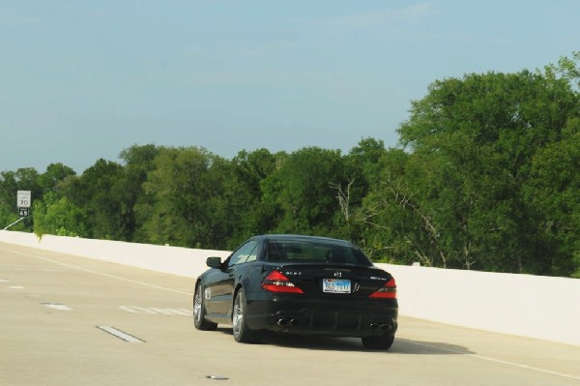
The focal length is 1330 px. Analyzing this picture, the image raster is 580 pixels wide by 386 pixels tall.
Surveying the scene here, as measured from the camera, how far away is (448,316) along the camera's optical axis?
24.8m

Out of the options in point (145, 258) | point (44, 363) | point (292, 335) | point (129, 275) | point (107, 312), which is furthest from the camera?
point (145, 258)

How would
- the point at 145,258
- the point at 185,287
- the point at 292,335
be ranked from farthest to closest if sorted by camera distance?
the point at 145,258, the point at 185,287, the point at 292,335

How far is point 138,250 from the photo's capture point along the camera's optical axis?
54500 millimetres

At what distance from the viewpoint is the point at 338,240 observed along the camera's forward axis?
17281 millimetres

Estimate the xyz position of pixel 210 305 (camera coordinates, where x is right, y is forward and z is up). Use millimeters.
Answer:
(-1080, 18062, -1519)

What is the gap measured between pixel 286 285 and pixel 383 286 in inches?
47.0

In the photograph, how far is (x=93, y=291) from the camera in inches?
1194

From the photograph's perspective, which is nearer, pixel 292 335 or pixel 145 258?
pixel 292 335

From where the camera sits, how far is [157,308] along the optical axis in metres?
24.3

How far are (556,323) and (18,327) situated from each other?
331 inches

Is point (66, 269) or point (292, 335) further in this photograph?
point (66, 269)

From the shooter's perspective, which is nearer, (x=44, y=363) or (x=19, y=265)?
(x=44, y=363)

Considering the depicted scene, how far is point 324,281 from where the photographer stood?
15.7 m

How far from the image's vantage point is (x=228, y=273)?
57.0ft

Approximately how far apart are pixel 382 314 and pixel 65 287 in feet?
56.5

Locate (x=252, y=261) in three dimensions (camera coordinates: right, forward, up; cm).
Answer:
(-46, 1662, -86)

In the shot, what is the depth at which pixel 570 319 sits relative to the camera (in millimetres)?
20438

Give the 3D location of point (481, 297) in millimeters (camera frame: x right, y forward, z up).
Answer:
(3379, 23484, -1839)

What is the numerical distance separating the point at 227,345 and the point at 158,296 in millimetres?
13891

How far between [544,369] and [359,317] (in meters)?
2.24

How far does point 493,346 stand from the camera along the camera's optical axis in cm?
1852

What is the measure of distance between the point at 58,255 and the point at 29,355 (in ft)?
176
